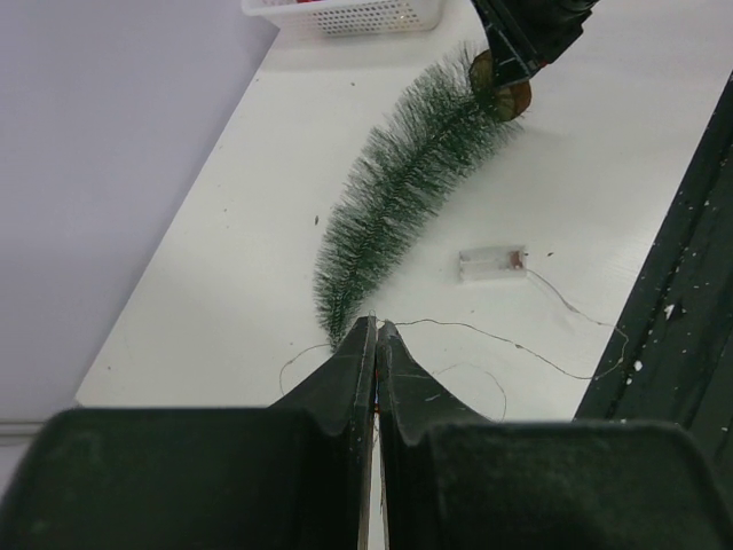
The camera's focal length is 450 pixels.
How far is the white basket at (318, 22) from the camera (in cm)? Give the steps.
Physical size ≈ 28.1 cm
Edge pixels: (265, 17), (440, 17)
Size in the image = 440 - 265 = 175 px
Distance = focal length × physical size / size in the image = 450 × 28.1 / 175 = 72.3 cm
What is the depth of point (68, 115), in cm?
61.3
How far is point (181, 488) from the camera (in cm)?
3.1
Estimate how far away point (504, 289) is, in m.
0.519
